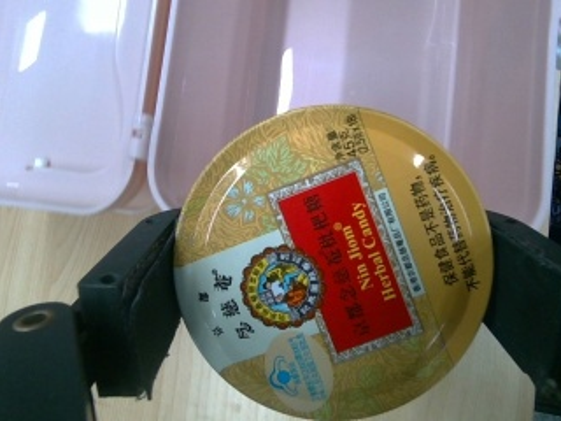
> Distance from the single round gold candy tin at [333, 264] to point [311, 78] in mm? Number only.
239
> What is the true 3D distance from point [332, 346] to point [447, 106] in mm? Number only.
246
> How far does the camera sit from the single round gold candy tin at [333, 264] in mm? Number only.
80
